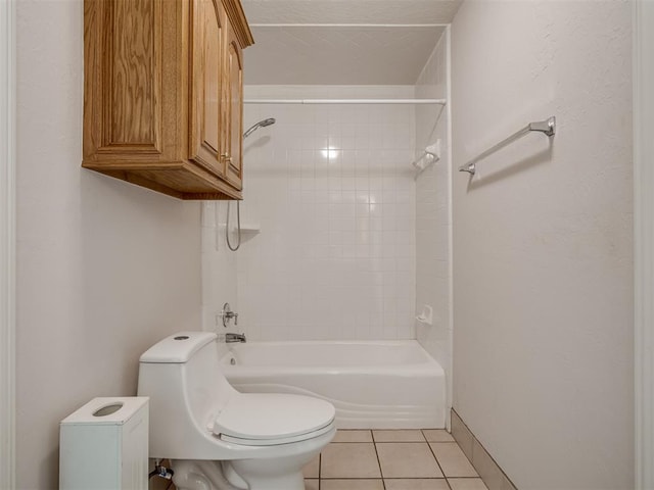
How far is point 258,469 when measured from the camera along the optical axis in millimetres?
1478

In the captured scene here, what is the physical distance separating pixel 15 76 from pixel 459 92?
2008 millimetres

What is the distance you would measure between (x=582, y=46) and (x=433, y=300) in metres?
1.80

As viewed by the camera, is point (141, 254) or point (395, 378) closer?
point (141, 254)

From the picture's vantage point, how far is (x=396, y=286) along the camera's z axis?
326cm

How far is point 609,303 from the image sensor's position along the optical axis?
3.43 feet

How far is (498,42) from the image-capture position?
1.74 m

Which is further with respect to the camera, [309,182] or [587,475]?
[309,182]

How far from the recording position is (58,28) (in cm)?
112

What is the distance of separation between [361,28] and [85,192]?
6.14 ft

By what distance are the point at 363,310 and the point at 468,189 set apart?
1.48m

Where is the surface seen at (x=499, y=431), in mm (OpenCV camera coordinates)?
(721, 781, 1729)

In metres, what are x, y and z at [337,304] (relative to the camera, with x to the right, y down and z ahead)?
(0.08, 0.47, 3.25)

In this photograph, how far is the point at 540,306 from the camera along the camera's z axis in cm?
138

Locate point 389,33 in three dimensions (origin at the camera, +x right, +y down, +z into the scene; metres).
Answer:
(0.38, -1.27, 2.47)

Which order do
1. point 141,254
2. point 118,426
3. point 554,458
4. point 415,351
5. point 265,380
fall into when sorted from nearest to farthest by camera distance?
point 118,426 → point 554,458 → point 141,254 → point 265,380 → point 415,351

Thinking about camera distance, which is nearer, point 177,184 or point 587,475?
point 587,475

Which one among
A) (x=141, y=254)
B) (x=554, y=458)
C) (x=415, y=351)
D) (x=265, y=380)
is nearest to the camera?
(x=554, y=458)

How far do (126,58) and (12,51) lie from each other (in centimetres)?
32

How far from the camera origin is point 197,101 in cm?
127

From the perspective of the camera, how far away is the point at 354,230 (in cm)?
327

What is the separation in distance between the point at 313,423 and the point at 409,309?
188 cm

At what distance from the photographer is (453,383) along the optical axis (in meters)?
2.35
